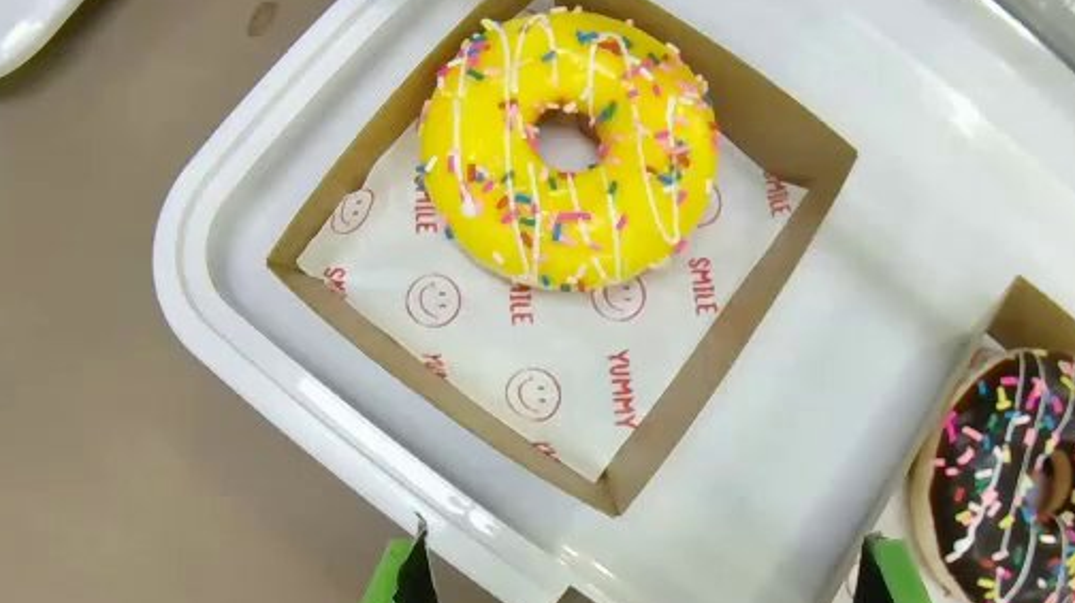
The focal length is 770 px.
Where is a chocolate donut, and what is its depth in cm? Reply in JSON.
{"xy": [1029, 474], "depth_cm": 22.0}
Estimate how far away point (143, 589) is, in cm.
22.0
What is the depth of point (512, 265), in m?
0.22
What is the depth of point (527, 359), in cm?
24.2
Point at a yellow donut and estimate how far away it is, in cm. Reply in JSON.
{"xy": [547, 229], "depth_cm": 22.0}
